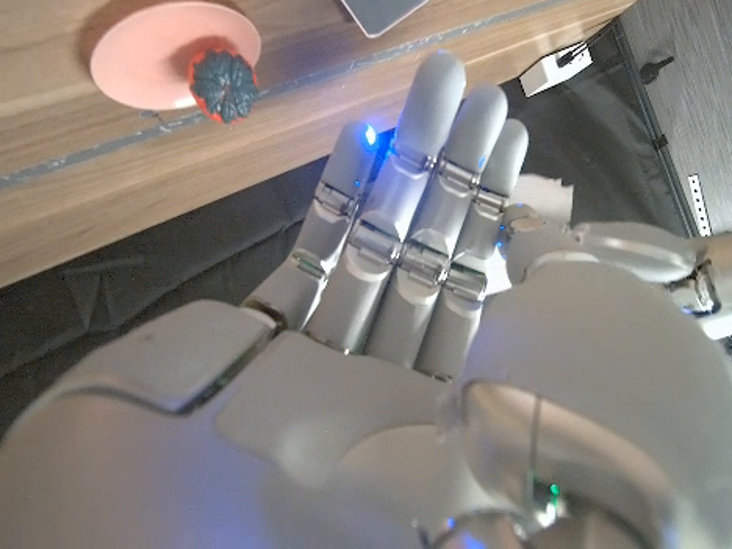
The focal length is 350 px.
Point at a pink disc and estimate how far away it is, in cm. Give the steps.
Position in the image: (147, 47)
Edge pixels: (109, 94), (235, 11)
Size in pixels = sqrt((235 - 109)^2 + (94 - 11)^2) = 151 px
True size ≈ 9.4 cm
Distance from the camera = focal length * true size / size in pixels = 350 * 9.4 / 151 = 21.8 cm
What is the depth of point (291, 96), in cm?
35.7
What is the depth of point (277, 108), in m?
0.37
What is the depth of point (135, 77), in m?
0.22
